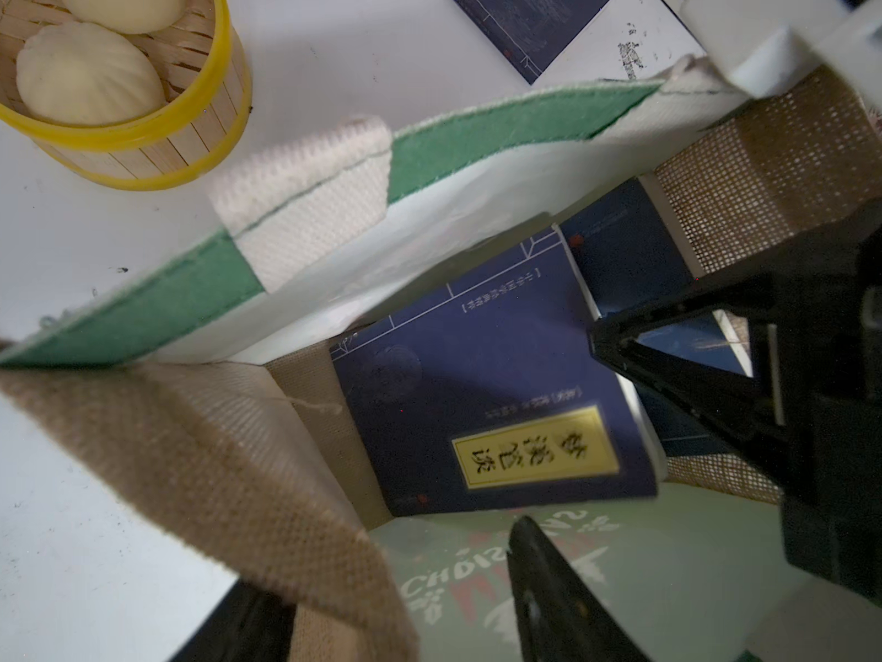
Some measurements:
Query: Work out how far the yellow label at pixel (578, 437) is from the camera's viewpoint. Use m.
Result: Around 0.206 m.
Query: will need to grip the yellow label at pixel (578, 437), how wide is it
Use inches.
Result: Around 1.4 in.
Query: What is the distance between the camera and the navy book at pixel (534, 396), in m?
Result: Around 0.211 m.
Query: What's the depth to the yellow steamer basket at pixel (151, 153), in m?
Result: Around 0.249 m.
